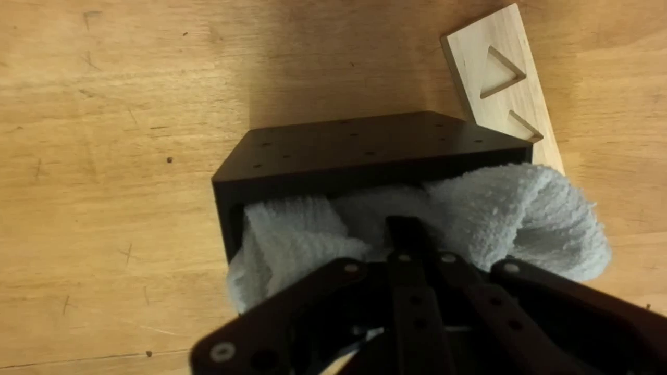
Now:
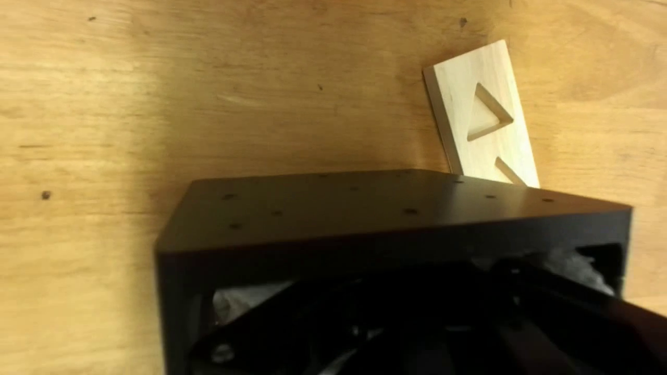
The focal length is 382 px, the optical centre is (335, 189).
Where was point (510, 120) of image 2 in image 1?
[523, 75]
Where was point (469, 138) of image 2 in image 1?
[482, 96]
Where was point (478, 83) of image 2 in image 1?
[490, 46]
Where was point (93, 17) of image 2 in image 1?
[185, 33]
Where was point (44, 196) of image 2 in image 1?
[168, 160]
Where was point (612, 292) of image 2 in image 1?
on the gripper
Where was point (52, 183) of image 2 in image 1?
[172, 151]
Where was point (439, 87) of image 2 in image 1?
[452, 54]
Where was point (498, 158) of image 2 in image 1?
[511, 111]
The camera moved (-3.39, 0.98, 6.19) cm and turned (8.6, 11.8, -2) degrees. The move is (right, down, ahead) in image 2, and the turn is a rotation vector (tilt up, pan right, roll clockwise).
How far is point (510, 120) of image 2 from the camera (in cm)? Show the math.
Same point in image 1: (523, 75)
Lens distortion: small
Without the rotation = (523, 75) rotated by (-8.6, -11.8, 2) degrees = (431, 146)
Disparity in x = 431 - 510 = -79 px
Pixels from centre = 431 - 335 = 96 px
Depth = (focal length · move right - pixels from centre · move ahead) / disparity = (382 · (-3.39) - 96 · 6.19) / (-79) = (-1294.98 - 594.24) / (-79) = -1889.22 / (-79) = 23.9 cm
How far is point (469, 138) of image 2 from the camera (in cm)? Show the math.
Same point in image 1: (482, 96)
Lens distortion: small
Without the rotation = (482, 96) rotated by (-8.6, -11.8, 2) degrees = (397, 162)
Disparity in x = 397 - 469 = -72 px
Pixels from centre = 397 - 335 = 62 px
Depth = (focal length · move right - pixels from centre · move ahead) / disparity = (382 · (-3.39) - 62 · 6.19) / (-72) = (-1294.98 - 383.78) / (-72) = -1678.76 / (-72) = 23.3 cm
